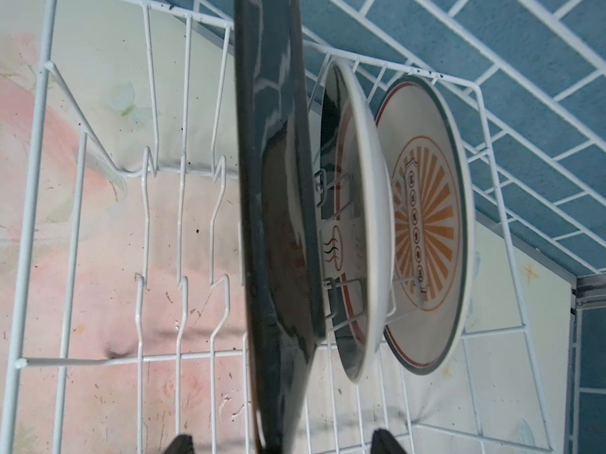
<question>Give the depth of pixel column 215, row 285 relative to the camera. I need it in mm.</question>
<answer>roughly 286 millimeters</answer>
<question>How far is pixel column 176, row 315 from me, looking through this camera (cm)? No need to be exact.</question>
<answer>roughly 27 centimeters</answer>
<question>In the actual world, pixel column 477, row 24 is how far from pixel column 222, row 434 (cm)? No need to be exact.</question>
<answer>roughly 39 centimeters</answer>
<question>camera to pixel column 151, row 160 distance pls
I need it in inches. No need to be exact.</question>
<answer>roughly 12 inches</answer>
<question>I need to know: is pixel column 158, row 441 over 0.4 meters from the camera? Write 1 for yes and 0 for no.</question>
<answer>0</answer>
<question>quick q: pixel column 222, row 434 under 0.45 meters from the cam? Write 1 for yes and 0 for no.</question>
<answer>1</answer>
